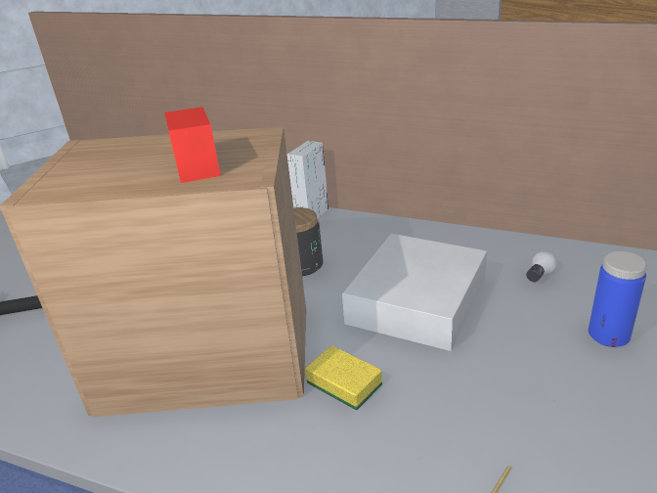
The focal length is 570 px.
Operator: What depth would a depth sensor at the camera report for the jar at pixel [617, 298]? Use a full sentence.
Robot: The jar at pixel [617, 298] appears at a camera distance of 83.4 centimetres.
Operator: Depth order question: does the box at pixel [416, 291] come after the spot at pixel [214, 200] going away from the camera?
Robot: yes
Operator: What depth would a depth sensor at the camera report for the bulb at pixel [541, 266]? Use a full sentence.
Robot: In this image, the depth of the bulb at pixel [541, 266] is roughly 103.9 centimetres.
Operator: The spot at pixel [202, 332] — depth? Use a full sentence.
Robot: The camera is separated from the spot at pixel [202, 332] by 78.6 centimetres.
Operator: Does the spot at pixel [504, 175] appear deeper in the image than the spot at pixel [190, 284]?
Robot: yes
